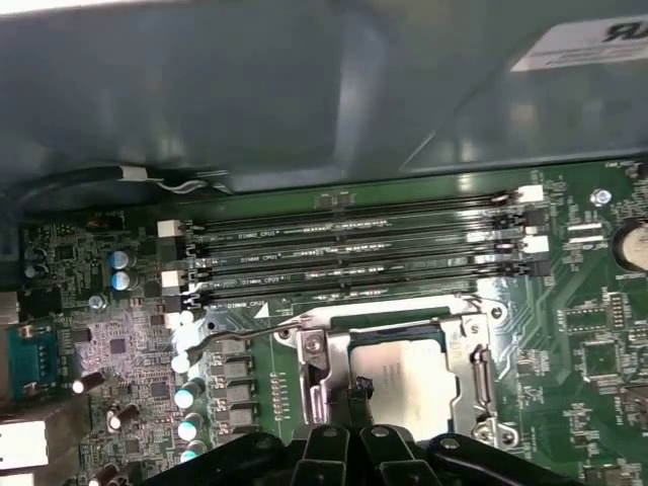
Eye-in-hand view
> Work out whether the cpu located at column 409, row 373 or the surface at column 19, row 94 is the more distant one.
The cpu located at column 409, row 373.
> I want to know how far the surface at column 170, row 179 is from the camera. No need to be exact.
Around 153 mm.
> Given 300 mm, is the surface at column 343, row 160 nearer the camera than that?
Yes.
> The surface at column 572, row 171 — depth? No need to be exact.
Around 180 mm.
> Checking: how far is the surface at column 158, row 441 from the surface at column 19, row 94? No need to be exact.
Around 157 mm.
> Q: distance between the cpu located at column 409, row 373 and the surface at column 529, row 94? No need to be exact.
Around 119 mm.
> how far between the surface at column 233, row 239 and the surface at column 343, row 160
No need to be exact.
Around 63 mm.
